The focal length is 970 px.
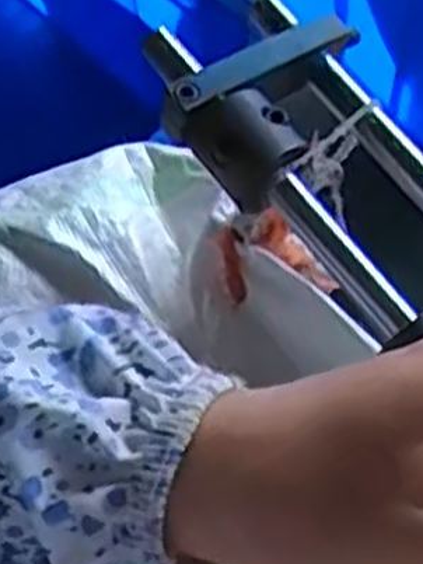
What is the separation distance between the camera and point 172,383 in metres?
0.215

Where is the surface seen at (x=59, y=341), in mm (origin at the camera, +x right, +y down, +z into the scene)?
(-34, 13, 217)

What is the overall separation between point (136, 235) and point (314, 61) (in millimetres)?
139

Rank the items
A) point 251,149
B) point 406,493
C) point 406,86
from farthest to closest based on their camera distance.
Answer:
point 406,86 > point 251,149 > point 406,493

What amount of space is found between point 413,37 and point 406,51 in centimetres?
1.4

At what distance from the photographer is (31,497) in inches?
7.80

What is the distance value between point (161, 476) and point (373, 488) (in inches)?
1.73

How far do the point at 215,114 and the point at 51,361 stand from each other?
21.8 centimetres

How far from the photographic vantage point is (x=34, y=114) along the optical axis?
113.0 centimetres

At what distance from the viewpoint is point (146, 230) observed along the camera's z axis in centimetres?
53.6

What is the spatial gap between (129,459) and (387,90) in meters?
0.734

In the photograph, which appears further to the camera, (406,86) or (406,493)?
(406,86)

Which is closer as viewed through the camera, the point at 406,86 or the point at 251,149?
the point at 251,149

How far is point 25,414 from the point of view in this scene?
0.199 metres

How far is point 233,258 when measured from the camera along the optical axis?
0.483m

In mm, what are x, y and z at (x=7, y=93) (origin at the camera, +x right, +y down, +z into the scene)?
(-223, -204, 1103)

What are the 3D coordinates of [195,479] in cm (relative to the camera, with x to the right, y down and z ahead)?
(-0.3, 4.1, 20.1)

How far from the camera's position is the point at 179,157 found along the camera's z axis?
57.2 cm

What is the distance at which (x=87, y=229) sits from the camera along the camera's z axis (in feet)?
1.694

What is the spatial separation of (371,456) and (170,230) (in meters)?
0.392

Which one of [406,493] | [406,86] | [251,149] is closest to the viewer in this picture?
[406,493]

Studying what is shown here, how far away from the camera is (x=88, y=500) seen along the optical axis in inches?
7.84

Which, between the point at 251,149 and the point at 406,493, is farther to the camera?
the point at 251,149
